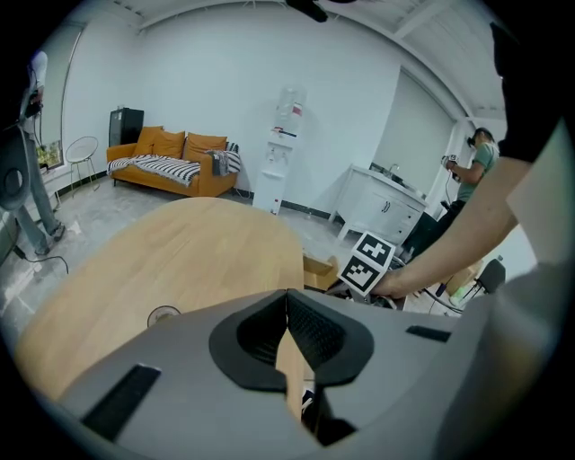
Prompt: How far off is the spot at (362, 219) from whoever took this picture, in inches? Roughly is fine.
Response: Approximately 53 inches.

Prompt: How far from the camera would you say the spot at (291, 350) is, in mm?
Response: 170 millimetres, roughly.

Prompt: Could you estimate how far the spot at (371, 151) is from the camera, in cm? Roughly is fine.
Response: 140 centimetres.

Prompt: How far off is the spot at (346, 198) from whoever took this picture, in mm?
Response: About 1543 millimetres from the camera.

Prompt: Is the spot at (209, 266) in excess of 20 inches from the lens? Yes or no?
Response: no

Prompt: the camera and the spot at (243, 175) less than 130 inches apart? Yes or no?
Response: yes

